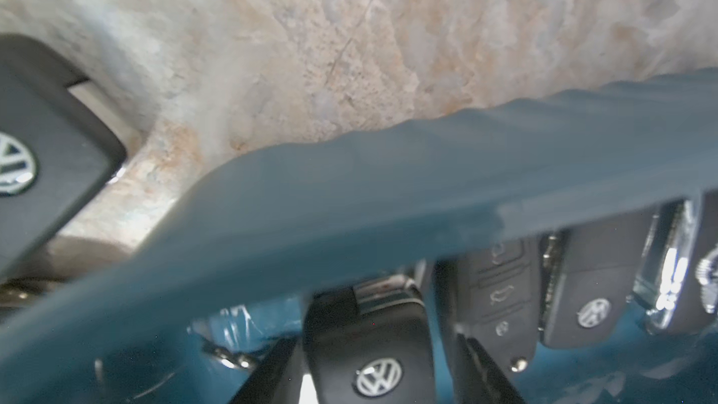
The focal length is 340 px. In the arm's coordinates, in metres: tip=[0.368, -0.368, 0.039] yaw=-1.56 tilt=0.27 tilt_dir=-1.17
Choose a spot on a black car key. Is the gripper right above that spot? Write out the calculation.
Black car key: at (375, 363)
Where the gripper would land: (379, 349)
Gap right in the picture ≈ -0.003 m
Gap up in the picture ≈ 0.005 m, ignoring height (the point only appears below the landing spot because of the viewpoint)
Picture right, in the arm's axes = (cos(yaw), sin(yaw)) = (cos(-1.56), sin(-1.56)) = (0.011, -1.000)
Picture up, in the arm's axes = (-sin(yaw), cos(yaw)) = (1.000, 0.011)
Move = gap right × picture right + gap up × picture up = -0.003 × (0.011, -1.000) + 0.005 × (1.000, 0.011) = (0.005, 0.003) m
Target = tip + move = (0.368, -0.368) + (0.005, 0.003) = (0.373, -0.365) m
Distance to move = √(0.005² + 0.003²) = 0.006 m
Lined up (within 0.02 m)? 0.006 < 0.02, so yes
